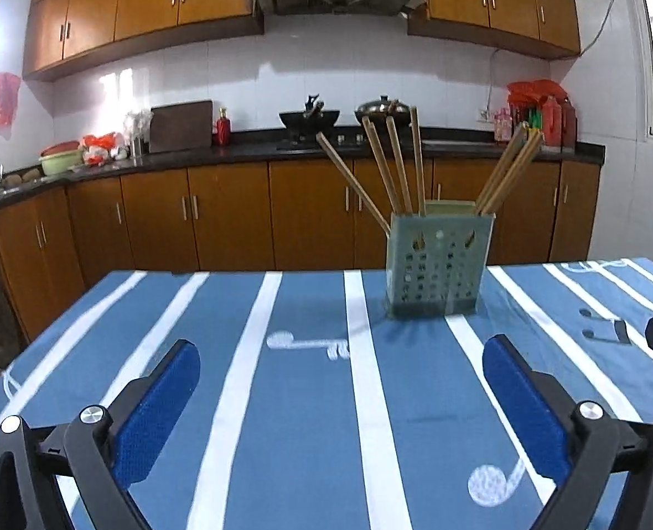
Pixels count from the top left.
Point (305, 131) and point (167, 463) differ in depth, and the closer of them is point (167, 463).
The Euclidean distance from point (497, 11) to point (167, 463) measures 221.8 cm.
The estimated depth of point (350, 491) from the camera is 21.6 cm.
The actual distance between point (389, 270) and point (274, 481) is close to 30.2 cm.
